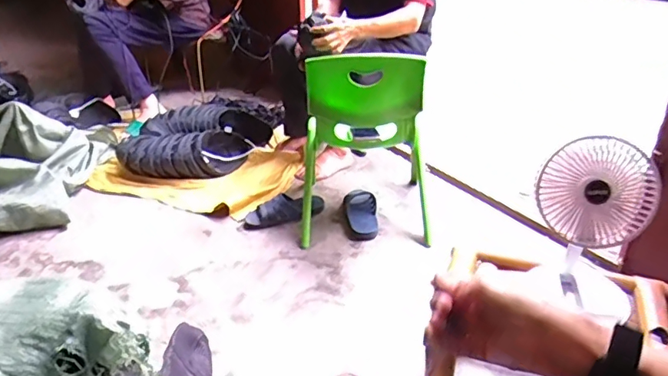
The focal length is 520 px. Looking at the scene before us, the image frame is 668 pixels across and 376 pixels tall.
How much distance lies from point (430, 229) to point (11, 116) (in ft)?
4.440

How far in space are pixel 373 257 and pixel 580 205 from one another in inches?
28.56

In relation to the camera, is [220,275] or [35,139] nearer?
[220,275]

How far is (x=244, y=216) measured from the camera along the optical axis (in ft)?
5.316

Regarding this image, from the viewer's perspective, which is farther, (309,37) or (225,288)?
(309,37)

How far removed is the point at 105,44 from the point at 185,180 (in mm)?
764

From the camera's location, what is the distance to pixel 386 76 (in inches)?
49.32

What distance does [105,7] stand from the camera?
2.108m

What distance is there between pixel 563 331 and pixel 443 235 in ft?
3.359

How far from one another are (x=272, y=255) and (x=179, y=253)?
0.272 meters

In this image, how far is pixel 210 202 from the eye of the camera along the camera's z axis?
5.611 ft

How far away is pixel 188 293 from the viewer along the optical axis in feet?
4.239

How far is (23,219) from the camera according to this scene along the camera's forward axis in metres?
1.507

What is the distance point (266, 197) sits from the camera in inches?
65.94

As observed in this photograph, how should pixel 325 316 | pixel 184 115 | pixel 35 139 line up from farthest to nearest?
pixel 184 115 > pixel 35 139 > pixel 325 316

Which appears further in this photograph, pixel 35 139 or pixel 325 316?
pixel 35 139

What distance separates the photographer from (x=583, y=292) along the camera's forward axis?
2.854 ft

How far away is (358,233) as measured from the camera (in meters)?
1.466

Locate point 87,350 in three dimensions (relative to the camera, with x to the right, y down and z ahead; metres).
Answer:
(-0.394, 0.260, 0.825)

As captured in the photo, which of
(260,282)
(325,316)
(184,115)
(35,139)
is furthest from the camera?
(184,115)

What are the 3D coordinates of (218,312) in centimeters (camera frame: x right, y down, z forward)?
(-27.4, 29.5, 122.0)

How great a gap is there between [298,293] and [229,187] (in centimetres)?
60.4

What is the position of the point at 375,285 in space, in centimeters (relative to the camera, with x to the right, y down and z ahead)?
(10.5, 24.8, 131.4)
